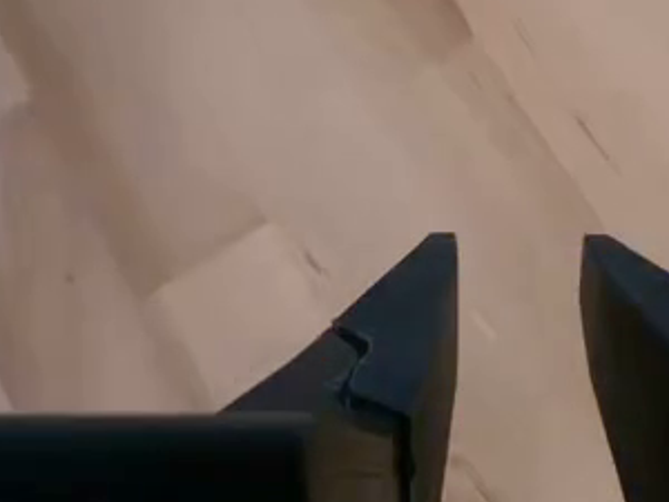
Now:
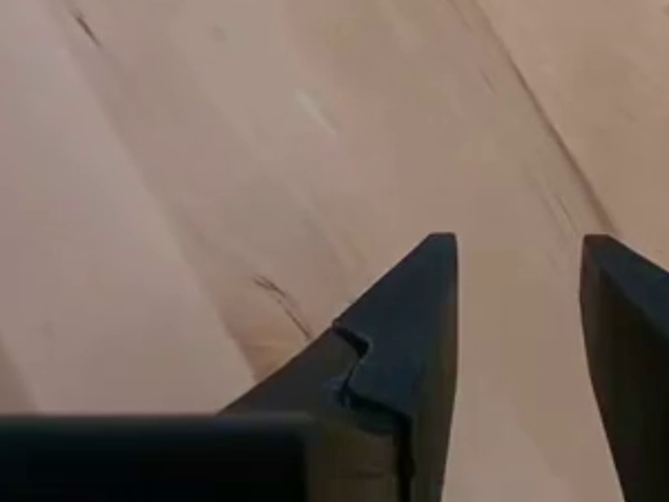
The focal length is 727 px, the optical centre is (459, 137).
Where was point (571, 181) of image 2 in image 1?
out of view
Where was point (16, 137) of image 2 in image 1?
[273, 353]
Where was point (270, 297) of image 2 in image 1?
[461, 472]
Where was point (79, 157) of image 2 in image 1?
hidden
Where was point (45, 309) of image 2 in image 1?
hidden
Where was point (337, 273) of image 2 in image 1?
[510, 451]
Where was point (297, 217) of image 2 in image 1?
[477, 407]
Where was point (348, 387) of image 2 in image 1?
on the gripper
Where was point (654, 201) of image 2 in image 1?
out of view
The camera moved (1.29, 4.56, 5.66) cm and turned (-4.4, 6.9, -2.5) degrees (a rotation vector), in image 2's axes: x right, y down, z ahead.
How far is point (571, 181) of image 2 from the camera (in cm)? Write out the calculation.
Match in image 1: out of view, so can't triangulate
Depth by eye ≈ 18.1 cm
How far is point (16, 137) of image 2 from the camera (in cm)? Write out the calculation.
Match in image 1: (273, 353)
Lens distortion: small
Without the rotation = (273, 353) rotated by (4.4, -6.9, 2.5) degrees = (173, 290)
Disparity in x = 173 - 16 = 157 px
Pixels from centre = 173 - 459 = -286 px
Depth = (focal length · move right - pixels from centre · move ahead) / disparity = (727 · 1.29 - (-286) · 5.66) / 157 = (937.83 - (-1618.76)) / 157 = 2556.59 / 157 = 16.3 cm
